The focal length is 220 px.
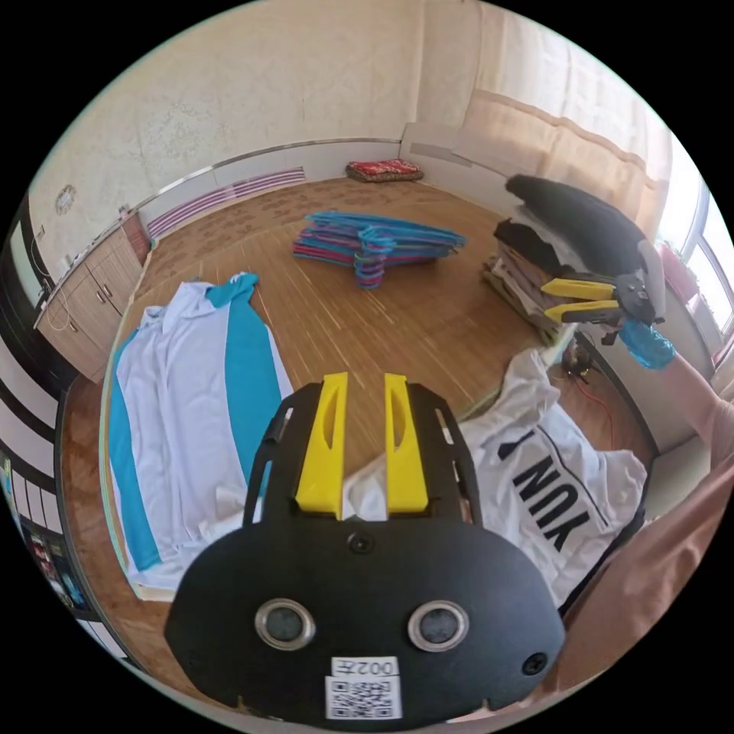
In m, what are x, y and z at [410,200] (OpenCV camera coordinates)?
(0.238, -0.987, 1.001)

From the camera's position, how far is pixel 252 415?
0.330m

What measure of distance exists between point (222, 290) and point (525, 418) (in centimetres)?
76.0

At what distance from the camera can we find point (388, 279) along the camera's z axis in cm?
54.0

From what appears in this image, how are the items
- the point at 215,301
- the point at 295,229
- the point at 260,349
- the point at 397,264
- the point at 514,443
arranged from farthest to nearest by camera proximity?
the point at 295,229
the point at 397,264
the point at 215,301
the point at 260,349
the point at 514,443

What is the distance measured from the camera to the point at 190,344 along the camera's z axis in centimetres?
40.9

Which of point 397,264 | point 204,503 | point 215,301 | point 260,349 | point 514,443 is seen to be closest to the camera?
point 204,503

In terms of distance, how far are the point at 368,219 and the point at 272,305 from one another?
356mm

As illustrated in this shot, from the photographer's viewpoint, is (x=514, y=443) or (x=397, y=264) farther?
(x=397, y=264)

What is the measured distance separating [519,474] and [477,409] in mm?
133

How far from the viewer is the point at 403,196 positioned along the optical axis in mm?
1044

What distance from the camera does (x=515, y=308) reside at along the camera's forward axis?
0.508 m

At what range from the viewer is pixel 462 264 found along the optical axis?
0.613 meters

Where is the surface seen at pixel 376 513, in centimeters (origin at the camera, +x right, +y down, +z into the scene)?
(0.9, 19.2, 25.8)

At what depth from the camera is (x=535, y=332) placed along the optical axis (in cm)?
47.5

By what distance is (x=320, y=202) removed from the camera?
962 mm

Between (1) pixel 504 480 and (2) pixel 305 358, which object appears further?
(2) pixel 305 358

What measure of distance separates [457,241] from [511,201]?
1059 mm

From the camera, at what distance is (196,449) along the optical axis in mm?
288

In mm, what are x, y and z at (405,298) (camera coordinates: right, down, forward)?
(87, -177, 499)

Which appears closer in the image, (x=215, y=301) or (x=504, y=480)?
(x=504, y=480)

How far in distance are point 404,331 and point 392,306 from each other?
81 millimetres

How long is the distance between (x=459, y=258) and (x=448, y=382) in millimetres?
505
